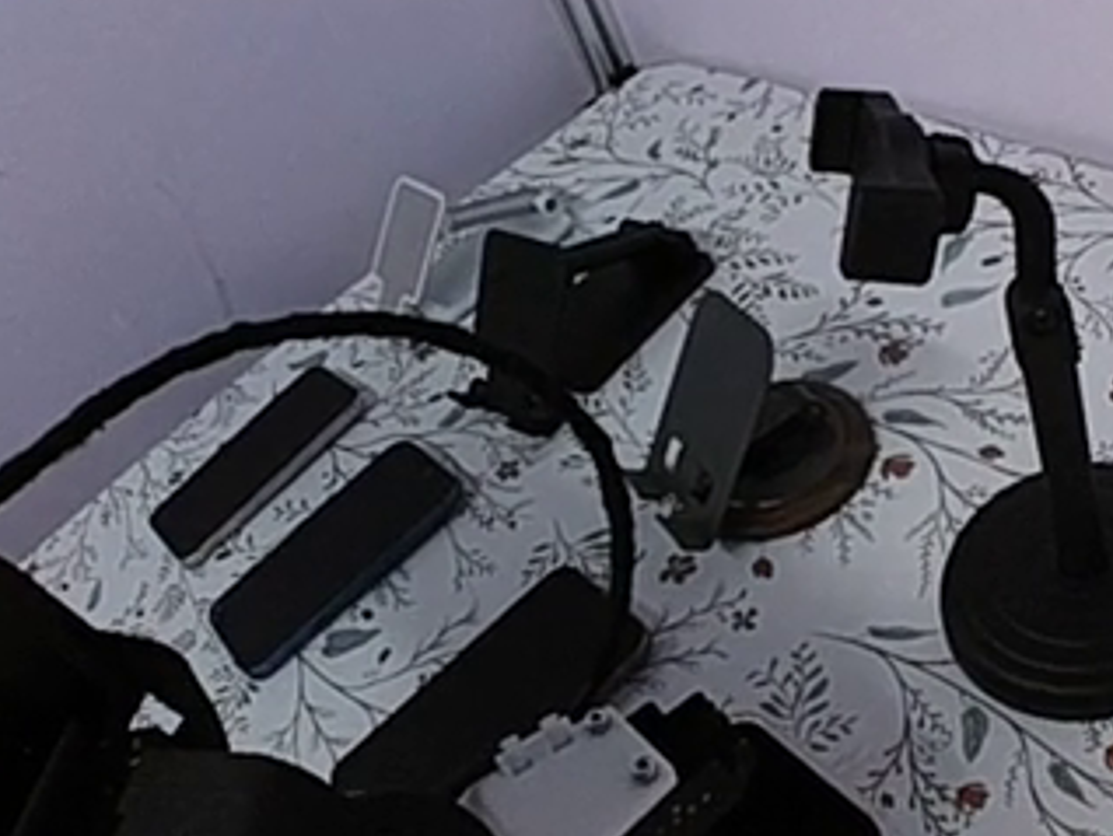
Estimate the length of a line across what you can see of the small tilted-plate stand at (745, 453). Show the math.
Real span ≈ 8.6 cm
Endpoints: (671, 396), (826, 516)
Span in pixels = √((826 - 671)² + (516 - 396)²) = 196 px
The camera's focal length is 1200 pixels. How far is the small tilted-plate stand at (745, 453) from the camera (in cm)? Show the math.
Depth = focal length × real span / span in pixels = 1200 × 8.6 / 196 = 52.7 cm
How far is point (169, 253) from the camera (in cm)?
76.9
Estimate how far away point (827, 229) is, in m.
0.664
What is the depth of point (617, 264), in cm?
67.3
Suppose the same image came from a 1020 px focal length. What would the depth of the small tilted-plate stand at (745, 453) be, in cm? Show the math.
Depth = focal length × real span / span in pixels = 1020 × 8.6 / 196 = 44.8 cm
